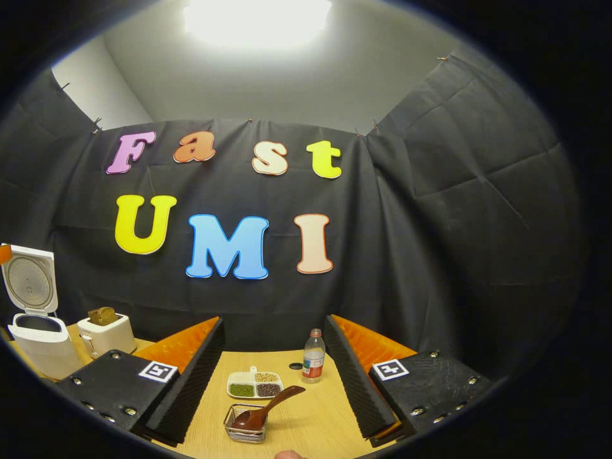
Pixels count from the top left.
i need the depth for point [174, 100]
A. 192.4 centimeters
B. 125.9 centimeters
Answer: A
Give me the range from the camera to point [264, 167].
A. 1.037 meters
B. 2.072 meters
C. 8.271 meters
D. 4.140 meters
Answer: A
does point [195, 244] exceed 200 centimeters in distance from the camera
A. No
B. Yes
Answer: A
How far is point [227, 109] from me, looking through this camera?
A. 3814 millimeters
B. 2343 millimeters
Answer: B
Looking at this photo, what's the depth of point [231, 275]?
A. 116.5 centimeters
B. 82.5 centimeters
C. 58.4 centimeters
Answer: B
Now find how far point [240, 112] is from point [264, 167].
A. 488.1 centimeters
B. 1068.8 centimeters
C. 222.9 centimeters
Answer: C
